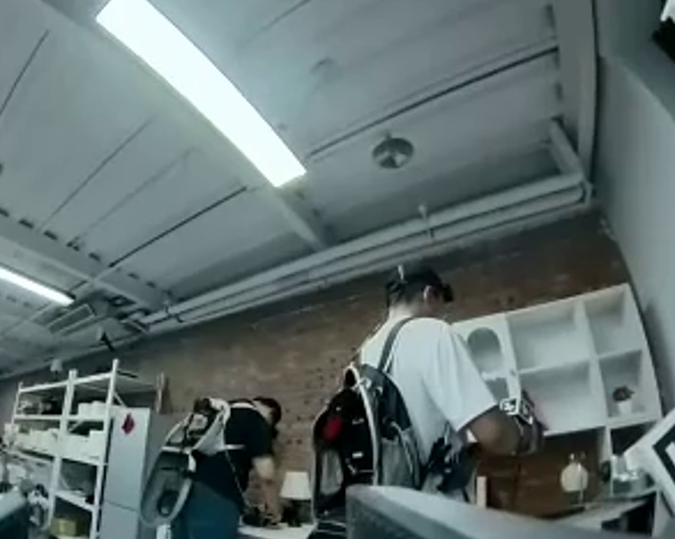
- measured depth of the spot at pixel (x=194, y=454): 1.61 m
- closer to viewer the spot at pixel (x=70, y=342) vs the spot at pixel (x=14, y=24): the spot at pixel (x=14, y=24)
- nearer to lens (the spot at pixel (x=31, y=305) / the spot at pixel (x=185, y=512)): the spot at pixel (x=185, y=512)
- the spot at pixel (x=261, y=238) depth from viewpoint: 2.92 m
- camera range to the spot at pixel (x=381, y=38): 1.65 m
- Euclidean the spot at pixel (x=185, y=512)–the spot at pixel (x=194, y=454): 0.35 m
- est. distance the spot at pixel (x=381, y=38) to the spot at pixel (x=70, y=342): 5.10 m
